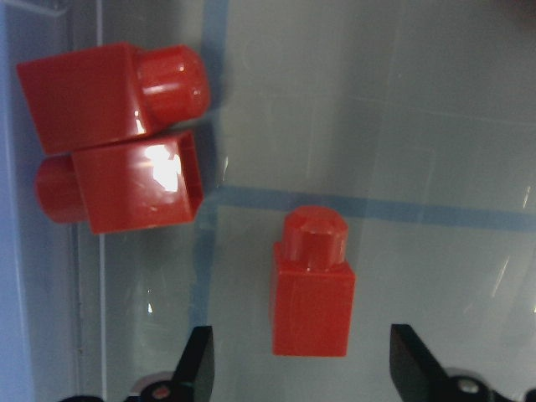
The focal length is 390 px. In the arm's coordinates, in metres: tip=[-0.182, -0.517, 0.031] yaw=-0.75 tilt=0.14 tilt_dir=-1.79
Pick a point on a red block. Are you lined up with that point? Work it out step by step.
Red block: at (311, 288)
Spot straight below the gripper: (300, 341)
Error right in the picture ~ 0.004 m
Error up in the picture ~ 0.026 m
Picture right, in the arm's axes = (cos(yaw), sin(yaw)) = (cos(-0.75), sin(-0.75)) = (0.732, -0.682)
Picture up, in the arm's axes = (-sin(yaw), cos(yaw)) = (0.682, 0.732)
Move = error right * picture right + error up * picture up = 0.004 * (0.732, -0.682) + 0.026 * (0.682, 0.732) = (0.021, 0.016) m
New position = tip + move = (-0.182, -0.517) + (0.021, 0.016) = (-0.161, -0.501) m
Length of the move = sqrt(0.021**2 + 0.016**2) = 0.026 m
Lined up (within 0.02 m)? 0.026 >= 0.02, so no
